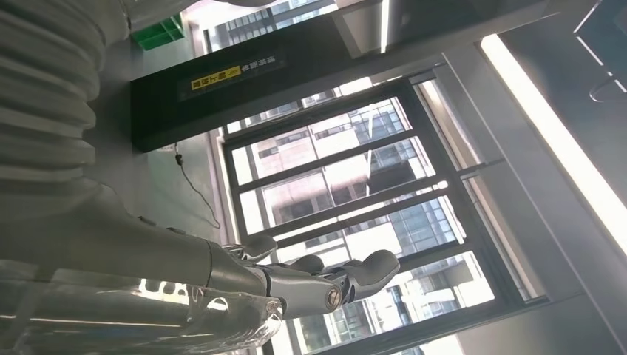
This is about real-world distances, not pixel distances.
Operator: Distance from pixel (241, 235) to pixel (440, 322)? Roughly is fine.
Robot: It's about 1.99 metres.
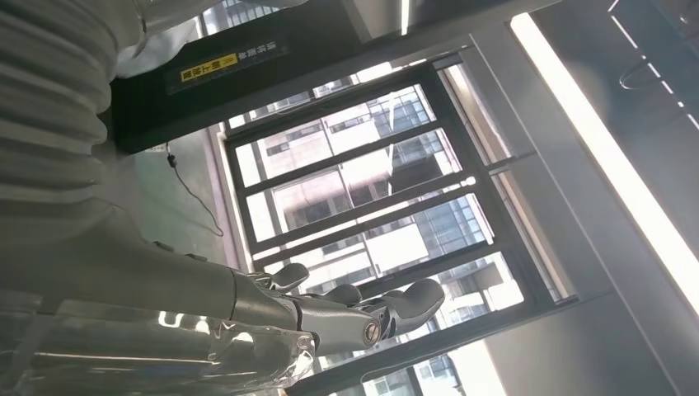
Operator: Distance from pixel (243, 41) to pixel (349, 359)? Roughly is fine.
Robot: It's about 2.65 metres.
